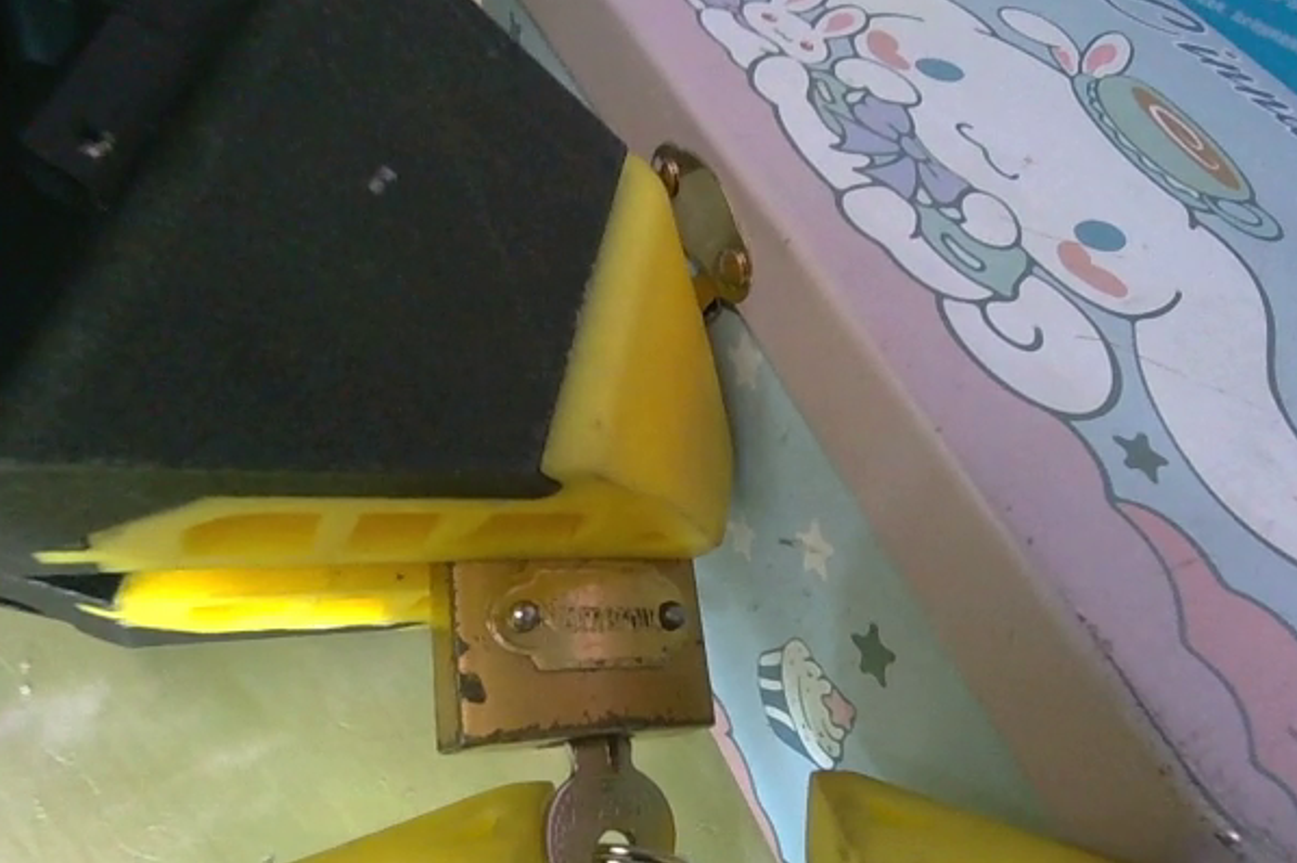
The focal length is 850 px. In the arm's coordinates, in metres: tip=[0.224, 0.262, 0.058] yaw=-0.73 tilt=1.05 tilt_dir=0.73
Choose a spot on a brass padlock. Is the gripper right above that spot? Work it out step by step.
Brass padlock: at (578, 649)
Spot straight below the gripper: (683, 817)
Offset right in the picture ≈ -0.013 m
Offset up in the picture ≈ 0.010 m
Picture right, in the arm's axes = (cos(yaw), sin(yaw)) = (cos(-0.73), sin(-0.73)) = (0.745, -0.667)
Picture up, in the arm's axes = (-sin(yaw), cos(yaw)) = (0.667, 0.745)
Move = offset right × picture right + offset up × picture up = -0.013 × (0.745, -0.667) + 0.010 × (0.667, 0.745) = (-0.003, 0.016) m
New position = tip + move = (0.224, 0.262) + (-0.003, 0.016) = (0.221, 0.278) m
Length of the move = √((-0.003)² + 0.016²) = 0.016 m
Lined up (within 0.02 m)? 0.016 < 0.02, so yes
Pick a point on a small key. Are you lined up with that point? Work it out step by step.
Small key: at (608, 822)
Spot straight below the gripper: (683, 817)
Offset right in the picture ≈ -0.009 m
Offset up in the picture ≈ -0.002 m
Picture right, in the arm's axes = (cos(yaw), sin(yaw)) = (cos(-0.73), sin(-0.73)) = (0.745, -0.667)
Picture up, in the arm's axes = (-sin(yaw), cos(yaw)) = (0.667, 0.745)
Move = offset right × picture right + offset up × picture up = -0.009 × (0.745, -0.667) + (-0.002) × (0.667, 0.745) = (-0.008, 0.005) m
New position = tip + move = (0.224, 0.262) + (-0.008, 0.005) = (0.216, 0.267) m
Length of the move = √((-0.008)² + 0.005²) = 0.009 m
Lined up (within 0.02 m)? 0.009 < 0.02, so yes
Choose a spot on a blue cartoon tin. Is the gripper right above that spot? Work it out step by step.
Blue cartoon tin: at (1009, 226)
Spot straight below the gripper: (683, 817)
Offset right in the picture ≈ 0.033 m
Offset up in the picture ≈ 0.056 m
Picture right, in the arm's axes = (cos(yaw), sin(yaw)) = (cos(-0.73), sin(-0.73)) = (0.745, -0.667)
Picture up, in the arm's axes = (-sin(yaw), cos(yaw)) = (0.667, 0.745)
Move = offset right × picture right + offset up × picture up = 0.033 × (0.745, -0.667) + 0.056 × (0.667, 0.745) = (0.062, 0.020) m
New position = tip + move = (0.224, 0.262) + (0.062, 0.020) = (0.286, 0.282) m
Length of the move = √(0.062² + 0.020²) = 0.065 m
Lined up (within 0.02 m)? 0.065 ≥ 0.02, so no
